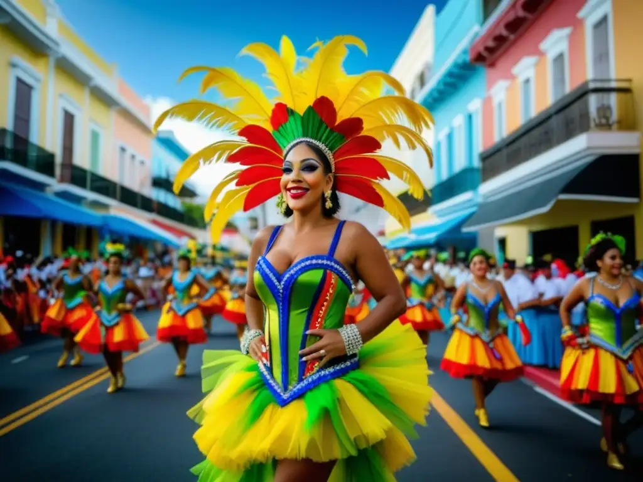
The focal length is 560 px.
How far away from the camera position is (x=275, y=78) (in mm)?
3205

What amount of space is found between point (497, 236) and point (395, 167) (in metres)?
15.9

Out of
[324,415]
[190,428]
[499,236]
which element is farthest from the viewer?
[499,236]

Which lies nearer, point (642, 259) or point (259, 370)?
point (259, 370)

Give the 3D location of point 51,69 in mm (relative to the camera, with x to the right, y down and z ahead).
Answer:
(-10223, -6495, 21172)

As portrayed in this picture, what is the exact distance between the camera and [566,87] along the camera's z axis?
13.5 metres

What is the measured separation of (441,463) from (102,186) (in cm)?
2401

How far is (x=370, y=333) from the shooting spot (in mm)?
2721

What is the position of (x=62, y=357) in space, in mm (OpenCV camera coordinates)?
(-4547, 2045, 9828)

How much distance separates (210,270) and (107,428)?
27.8 ft

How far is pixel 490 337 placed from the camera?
6281 millimetres

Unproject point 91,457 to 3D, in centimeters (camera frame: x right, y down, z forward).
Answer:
(-203, 192, 495)

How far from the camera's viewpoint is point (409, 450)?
106 inches

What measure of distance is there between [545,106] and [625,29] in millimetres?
3869

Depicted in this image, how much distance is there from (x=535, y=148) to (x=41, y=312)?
530 inches

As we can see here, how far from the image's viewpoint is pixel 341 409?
2494mm

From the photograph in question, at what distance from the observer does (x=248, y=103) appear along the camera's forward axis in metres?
3.26

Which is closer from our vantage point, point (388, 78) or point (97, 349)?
point (388, 78)

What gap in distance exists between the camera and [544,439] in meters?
5.46

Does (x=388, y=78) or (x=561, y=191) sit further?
(x=561, y=191)

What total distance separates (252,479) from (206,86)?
2066 millimetres

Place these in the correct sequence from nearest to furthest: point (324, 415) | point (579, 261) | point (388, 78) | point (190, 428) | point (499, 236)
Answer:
point (324, 415), point (388, 78), point (190, 428), point (579, 261), point (499, 236)

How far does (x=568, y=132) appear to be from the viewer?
1188 cm
